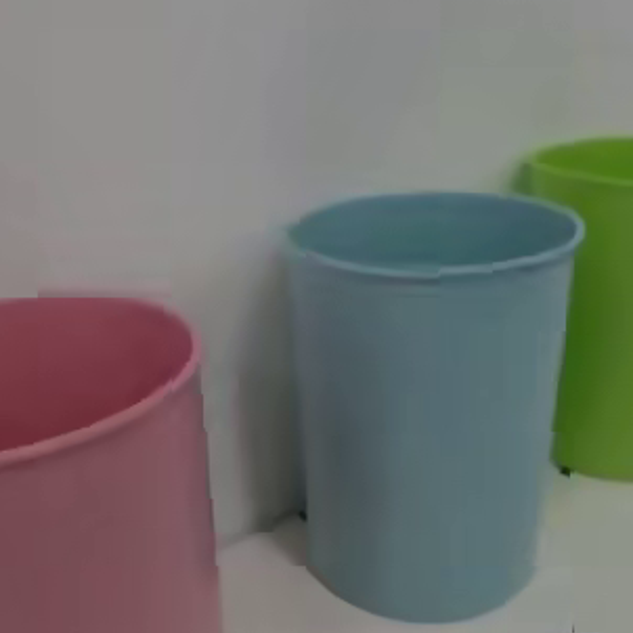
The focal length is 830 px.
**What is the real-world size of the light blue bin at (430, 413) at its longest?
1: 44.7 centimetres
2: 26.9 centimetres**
2

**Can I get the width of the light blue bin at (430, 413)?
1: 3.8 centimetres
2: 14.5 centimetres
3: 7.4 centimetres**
2

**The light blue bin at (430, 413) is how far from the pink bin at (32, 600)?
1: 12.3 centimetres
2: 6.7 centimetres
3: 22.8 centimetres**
3

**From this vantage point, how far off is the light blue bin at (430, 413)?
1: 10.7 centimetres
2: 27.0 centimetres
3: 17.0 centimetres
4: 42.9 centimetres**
4

